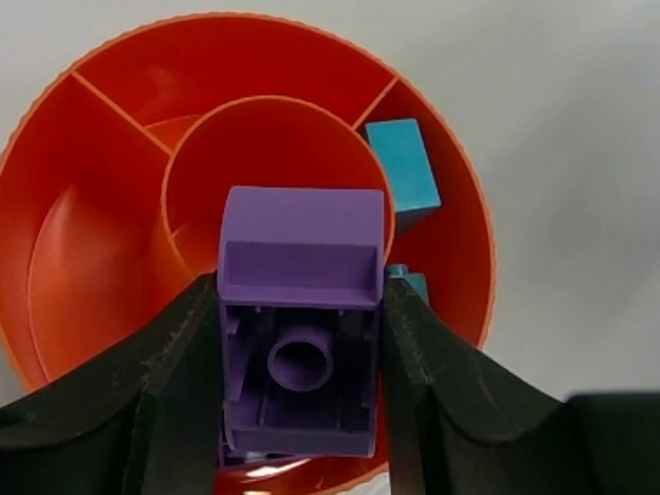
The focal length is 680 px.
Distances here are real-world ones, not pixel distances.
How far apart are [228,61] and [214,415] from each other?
5.54 inches

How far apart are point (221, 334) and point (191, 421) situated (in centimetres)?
2.7

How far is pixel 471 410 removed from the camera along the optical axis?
0.252 ft

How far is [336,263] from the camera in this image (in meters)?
0.130

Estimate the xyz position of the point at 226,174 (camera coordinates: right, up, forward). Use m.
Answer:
(-0.033, 0.023, 0.214)

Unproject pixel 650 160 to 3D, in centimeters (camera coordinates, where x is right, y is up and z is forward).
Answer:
(17.9, 4.9, 37.5)

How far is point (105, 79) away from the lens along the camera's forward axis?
0.679 ft

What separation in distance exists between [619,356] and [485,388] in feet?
0.909

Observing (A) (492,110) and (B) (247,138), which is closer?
(B) (247,138)

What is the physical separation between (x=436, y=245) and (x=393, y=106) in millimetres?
50

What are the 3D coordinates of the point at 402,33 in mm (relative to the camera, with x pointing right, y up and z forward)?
(38, 112, 351)

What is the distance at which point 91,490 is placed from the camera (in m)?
0.065

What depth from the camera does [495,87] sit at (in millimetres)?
359

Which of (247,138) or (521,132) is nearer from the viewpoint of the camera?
(247,138)

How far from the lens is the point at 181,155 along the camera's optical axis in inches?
6.97

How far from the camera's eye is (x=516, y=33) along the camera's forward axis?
0.374 meters

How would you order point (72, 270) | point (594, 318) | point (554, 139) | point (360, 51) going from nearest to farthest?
point (360, 51), point (72, 270), point (594, 318), point (554, 139)

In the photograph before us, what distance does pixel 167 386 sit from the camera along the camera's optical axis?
92 mm

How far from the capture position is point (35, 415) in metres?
0.076

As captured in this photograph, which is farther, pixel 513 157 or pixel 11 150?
pixel 513 157

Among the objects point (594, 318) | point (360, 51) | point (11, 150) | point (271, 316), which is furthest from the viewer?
point (594, 318)

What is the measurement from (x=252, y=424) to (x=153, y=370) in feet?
0.172
